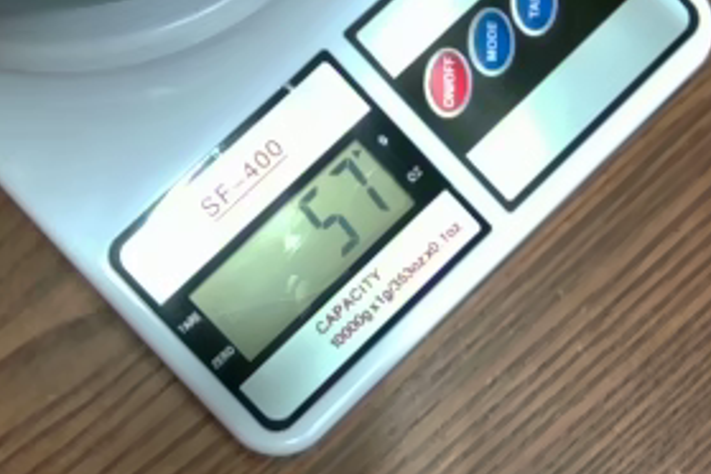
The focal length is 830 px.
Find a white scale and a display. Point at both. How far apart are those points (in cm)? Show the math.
White scale: pixel (289, 138), depth ≈ 18.3 cm
Display: pixel (335, 220), depth ≈ 18.3 cm
Gap in the image plane ≈ 2.1 cm
Depth gap = 18.3 - 18.3 = 0.0 cm
Total distance = √(gap in the image plane² + depth gap²) = √(2.1² + 0.0²) = 2.1 cm
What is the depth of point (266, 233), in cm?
18.2
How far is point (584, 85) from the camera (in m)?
0.191
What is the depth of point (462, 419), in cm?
19.6
